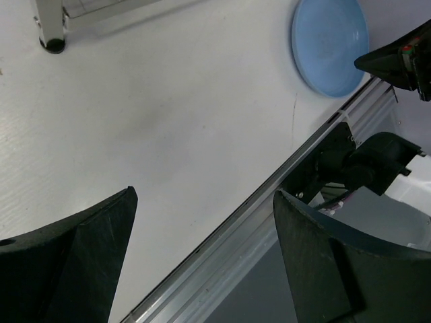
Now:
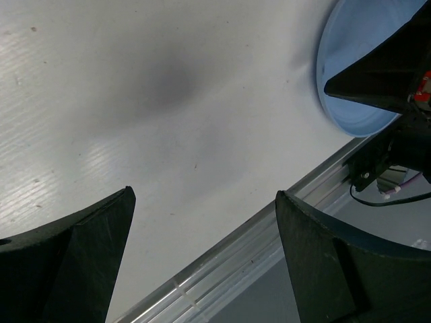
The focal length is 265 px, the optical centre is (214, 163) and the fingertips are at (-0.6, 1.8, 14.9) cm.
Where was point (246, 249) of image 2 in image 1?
[199, 278]
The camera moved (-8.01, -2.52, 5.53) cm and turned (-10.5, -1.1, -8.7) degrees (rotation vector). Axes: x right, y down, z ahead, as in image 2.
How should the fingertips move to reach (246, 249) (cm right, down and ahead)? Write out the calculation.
Same point in image 1: (199, 278)
Lens distortion: small
With the camera's turn undone = (199, 278) rotated by (10.5, 1.1, 8.7) degrees = (192, 221)
Parallax in x = 192 - 246 = -54 px
Pixels from centre = 192 - 214 = -22 px
Depth = (focal length * move right - pixels from centre * move ahead) / parallax = (265 * (-8.01) - (-22) * 5.53) / (-54) = (-2122.65 - (-121.66)) / (-54) = -2000.99 / (-54) = 37.1 cm
Right of the camera ≈ 4.5 cm
Down from the camera ≈ 12.2 cm
Offset = (right, down, depth) - fingertips = (4.5, 12.2, 37.1) - (-0.6, 1.8, 14.9) = (5.1, 10.4, 22.2) cm
Between the fingers? no
